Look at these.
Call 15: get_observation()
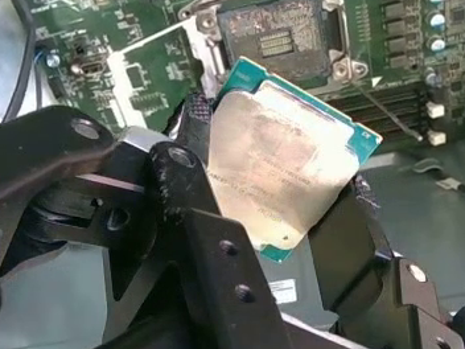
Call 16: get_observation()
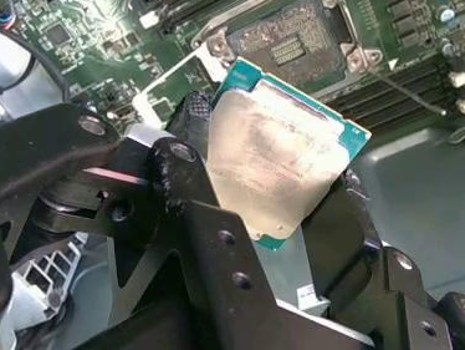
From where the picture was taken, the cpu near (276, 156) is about 142 millimeters away.
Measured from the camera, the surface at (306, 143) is 140 millimeters away.
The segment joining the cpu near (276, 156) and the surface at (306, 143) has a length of 9 millimeters.
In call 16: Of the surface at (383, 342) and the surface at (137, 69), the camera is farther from the surface at (137, 69).
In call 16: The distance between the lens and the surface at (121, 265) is 106 millimeters.
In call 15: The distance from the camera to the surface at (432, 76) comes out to 315 millimeters.
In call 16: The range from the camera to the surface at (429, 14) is 291 millimeters.
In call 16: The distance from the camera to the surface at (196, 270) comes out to 78 millimeters.
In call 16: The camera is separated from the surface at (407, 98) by 319 millimeters.
